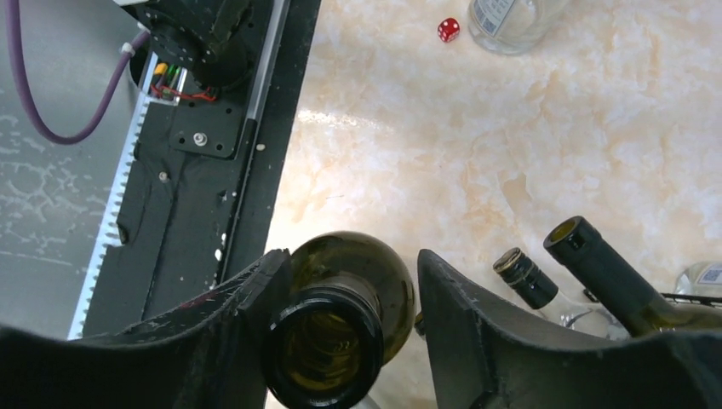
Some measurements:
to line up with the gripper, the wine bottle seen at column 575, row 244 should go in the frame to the left.
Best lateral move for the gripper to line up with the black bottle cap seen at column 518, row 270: right.
